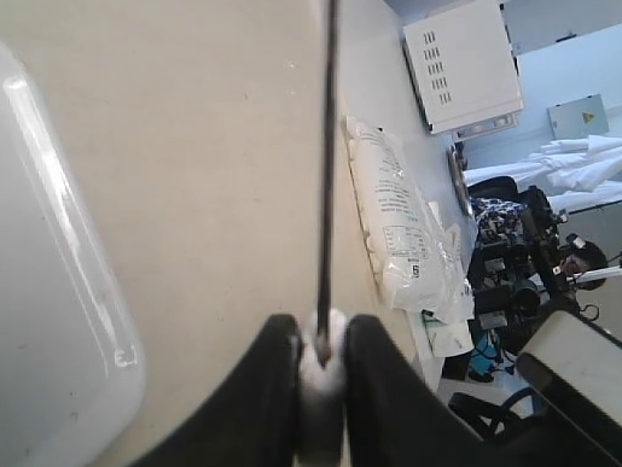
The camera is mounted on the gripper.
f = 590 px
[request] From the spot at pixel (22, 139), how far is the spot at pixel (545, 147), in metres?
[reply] approximately 3.471 m
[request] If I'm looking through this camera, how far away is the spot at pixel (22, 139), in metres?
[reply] approximately 0.281 m
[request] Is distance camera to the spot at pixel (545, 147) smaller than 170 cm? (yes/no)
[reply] no
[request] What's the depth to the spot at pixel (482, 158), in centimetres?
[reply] approximately 456.6 cm
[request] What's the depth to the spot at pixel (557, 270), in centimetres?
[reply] approximately 135.4 cm
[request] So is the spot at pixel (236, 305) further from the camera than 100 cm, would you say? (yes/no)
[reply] no
